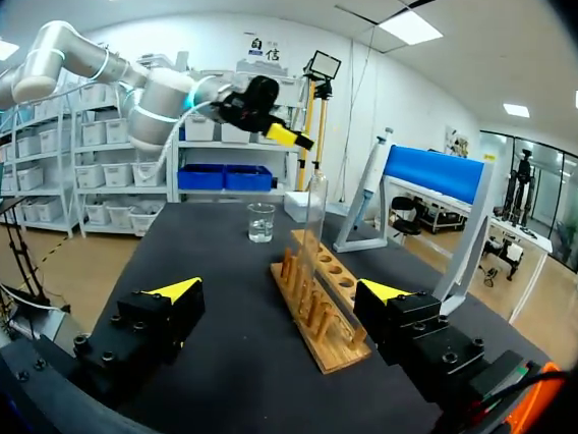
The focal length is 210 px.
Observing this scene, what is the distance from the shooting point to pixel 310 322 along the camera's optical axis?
26.2 centimetres

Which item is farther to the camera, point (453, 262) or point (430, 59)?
point (430, 59)

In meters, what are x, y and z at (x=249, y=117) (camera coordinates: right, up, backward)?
(-0.064, 0.164, -0.325)

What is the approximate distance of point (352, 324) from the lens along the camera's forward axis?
0.948 feet

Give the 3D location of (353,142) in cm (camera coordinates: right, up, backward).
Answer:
(87.4, 99.3, -267.1)

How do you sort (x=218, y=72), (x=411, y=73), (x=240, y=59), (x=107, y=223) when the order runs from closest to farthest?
(x=218, y=72) < (x=107, y=223) < (x=240, y=59) < (x=411, y=73)

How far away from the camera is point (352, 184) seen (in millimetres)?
2891

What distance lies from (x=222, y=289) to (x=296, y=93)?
188.1cm

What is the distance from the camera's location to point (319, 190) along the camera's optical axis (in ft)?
0.734

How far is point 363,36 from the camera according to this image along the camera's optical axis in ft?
6.438

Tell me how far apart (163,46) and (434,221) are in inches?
170.91

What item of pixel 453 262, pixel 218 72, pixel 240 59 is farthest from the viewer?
pixel 240 59

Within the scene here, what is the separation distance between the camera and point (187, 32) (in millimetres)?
1553

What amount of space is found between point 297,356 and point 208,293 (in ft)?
0.584

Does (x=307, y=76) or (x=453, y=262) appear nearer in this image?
(x=453, y=262)

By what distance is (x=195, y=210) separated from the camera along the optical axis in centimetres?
68.3

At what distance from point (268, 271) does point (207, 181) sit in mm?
1542

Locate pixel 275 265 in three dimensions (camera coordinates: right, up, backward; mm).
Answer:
(-26, -93, -407)

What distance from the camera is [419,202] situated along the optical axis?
117.32 inches

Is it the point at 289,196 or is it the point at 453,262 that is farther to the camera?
the point at 289,196

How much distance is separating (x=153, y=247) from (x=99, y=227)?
2.012 meters

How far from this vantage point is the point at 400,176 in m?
0.378

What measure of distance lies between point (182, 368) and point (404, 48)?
3558 mm
